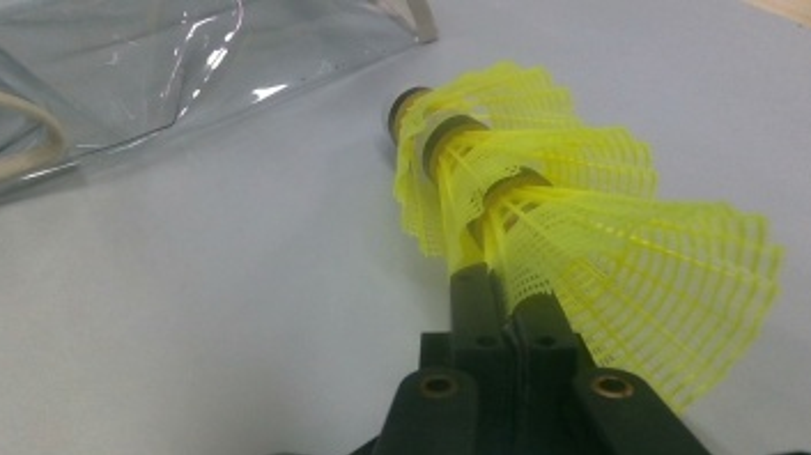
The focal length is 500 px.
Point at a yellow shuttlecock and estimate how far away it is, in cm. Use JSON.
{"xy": [527, 194], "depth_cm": 11.5}
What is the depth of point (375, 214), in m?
0.19
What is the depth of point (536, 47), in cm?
25.1
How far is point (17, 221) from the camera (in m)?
0.20
